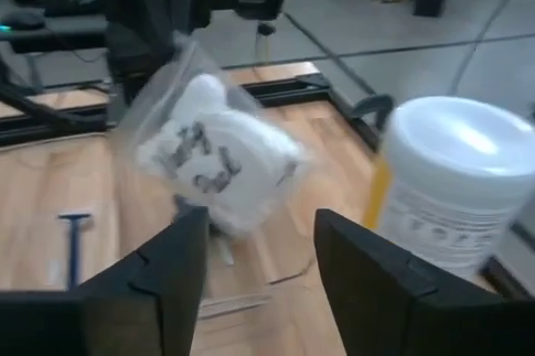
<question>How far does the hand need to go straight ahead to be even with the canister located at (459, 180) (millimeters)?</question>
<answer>117 mm from the fingertips.</answer>
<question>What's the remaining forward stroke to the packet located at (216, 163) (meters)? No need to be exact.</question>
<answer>That'd be 0.05 m.</answer>
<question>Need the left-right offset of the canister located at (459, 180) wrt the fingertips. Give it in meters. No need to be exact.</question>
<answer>For the canister located at (459, 180): 0.13 m to the right.</answer>
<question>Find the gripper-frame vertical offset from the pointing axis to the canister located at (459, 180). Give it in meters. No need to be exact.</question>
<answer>The up/down move of the end effector in its own frame that lines it up with the canister located at (459, 180) is 0.04 m down.</answer>
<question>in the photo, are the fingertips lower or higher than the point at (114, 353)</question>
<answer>The fingertips are higher in the photo.</answer>
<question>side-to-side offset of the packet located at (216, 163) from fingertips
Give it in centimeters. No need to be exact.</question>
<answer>Should be 2 cm to the left.</answer>
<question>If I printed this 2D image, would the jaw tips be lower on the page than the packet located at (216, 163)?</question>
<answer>Yes.</answer>
